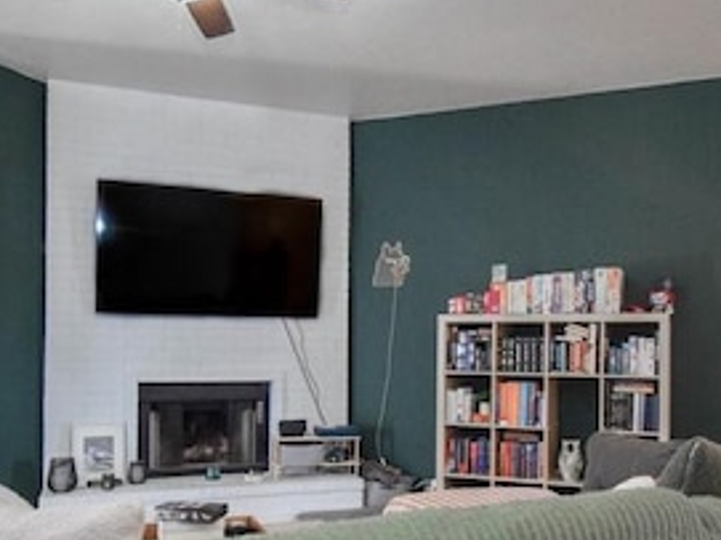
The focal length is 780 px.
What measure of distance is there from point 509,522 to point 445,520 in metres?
0.13

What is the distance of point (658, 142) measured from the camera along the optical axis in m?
4.73

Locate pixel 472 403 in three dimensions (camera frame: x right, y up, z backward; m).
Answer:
(0.69, -0.82, -4.70)

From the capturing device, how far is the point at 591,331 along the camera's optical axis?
441 centimetres

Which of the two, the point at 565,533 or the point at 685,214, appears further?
the point at 685,214

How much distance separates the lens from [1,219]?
4592 mm

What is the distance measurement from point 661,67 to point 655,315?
1.41 meters

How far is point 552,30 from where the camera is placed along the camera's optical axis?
157 inches

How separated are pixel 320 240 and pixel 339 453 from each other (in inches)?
56.6

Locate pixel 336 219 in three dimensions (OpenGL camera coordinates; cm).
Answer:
(-15, 33, -548)

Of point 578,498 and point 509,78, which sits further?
point 509,78

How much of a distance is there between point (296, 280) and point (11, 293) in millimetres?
1715

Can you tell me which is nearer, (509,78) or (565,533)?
(565,533)

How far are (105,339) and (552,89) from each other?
10.3 feet

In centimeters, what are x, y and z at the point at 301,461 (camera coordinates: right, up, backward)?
(-37, -127, -507)

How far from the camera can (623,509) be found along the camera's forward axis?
1550mm

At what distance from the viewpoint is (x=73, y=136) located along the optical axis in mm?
4918

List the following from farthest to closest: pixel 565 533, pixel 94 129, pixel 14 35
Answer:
pixel 94 129 > pixel 14 35 > pixel 565 533

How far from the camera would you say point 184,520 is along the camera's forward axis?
3.18 metres

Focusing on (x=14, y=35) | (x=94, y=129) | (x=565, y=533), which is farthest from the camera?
(x=94, y=129)

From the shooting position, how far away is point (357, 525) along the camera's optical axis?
4.74 ft

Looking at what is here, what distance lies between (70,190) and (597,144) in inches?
127

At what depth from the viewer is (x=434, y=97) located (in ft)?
16.6
